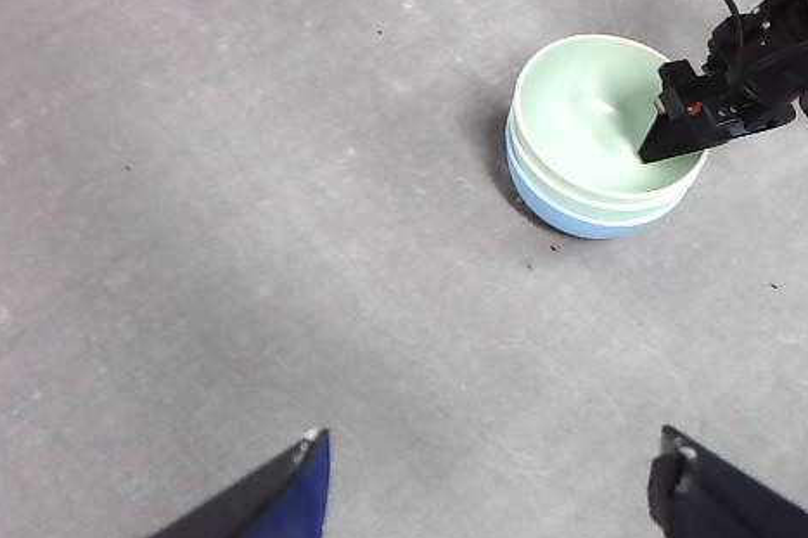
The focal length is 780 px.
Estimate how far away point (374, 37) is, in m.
0.66
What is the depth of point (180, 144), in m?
0.58
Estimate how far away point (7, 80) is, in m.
0.59
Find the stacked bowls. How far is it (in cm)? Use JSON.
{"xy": [594, 140], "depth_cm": 57.0}
